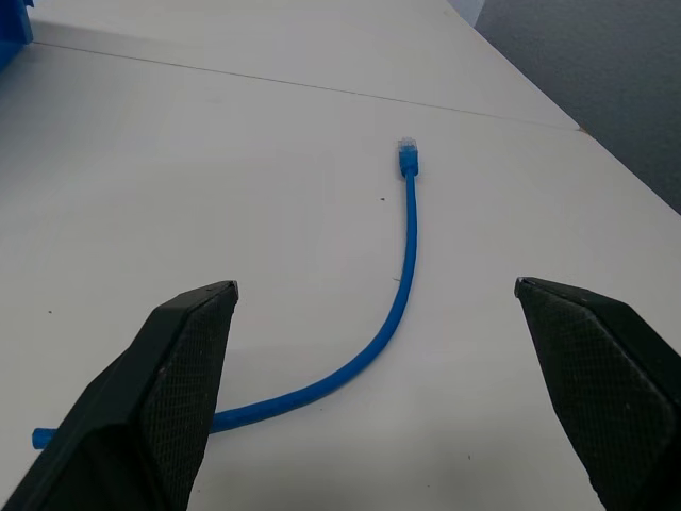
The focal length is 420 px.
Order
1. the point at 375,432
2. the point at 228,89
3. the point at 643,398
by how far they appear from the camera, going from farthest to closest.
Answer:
the point at 228,89 → the point at 375,432 → the point at 643,398

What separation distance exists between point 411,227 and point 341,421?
106 mm

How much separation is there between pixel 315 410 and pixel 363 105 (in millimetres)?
241

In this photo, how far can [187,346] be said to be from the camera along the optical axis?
70mm

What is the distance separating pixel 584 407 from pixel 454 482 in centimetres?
6.1

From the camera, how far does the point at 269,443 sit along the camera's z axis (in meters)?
0.119

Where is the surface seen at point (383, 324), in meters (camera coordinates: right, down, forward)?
(0.019, 0.027, 0.163)

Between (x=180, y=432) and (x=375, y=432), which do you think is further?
(x=375, y=432)

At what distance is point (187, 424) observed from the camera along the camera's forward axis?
71mm

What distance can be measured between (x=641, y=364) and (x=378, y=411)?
0.088 m

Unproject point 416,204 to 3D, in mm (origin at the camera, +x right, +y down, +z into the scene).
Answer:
(43, -26, 222)

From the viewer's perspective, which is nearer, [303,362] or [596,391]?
[596,391]

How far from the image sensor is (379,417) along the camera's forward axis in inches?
5.32

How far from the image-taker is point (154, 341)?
67 mm

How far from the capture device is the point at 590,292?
8.2 cm

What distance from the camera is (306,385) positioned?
13.7 centimetres

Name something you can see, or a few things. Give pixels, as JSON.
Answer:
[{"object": "blue cable", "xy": [399, 298]}]

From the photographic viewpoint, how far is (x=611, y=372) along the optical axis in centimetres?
6.7
